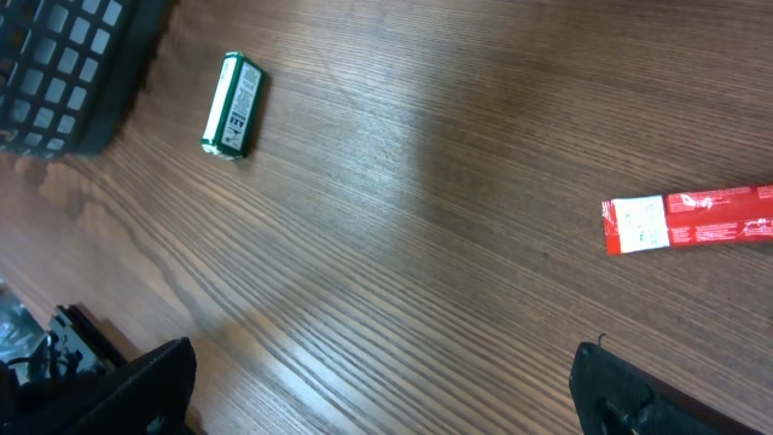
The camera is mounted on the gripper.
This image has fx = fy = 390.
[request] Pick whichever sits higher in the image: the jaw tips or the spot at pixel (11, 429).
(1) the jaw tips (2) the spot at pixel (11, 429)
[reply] 1
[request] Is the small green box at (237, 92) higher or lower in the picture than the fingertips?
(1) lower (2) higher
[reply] 2
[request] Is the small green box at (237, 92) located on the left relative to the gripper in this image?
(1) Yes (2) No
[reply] 1
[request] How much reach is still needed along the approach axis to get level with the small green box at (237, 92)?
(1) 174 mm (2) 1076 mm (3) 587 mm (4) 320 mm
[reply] 4
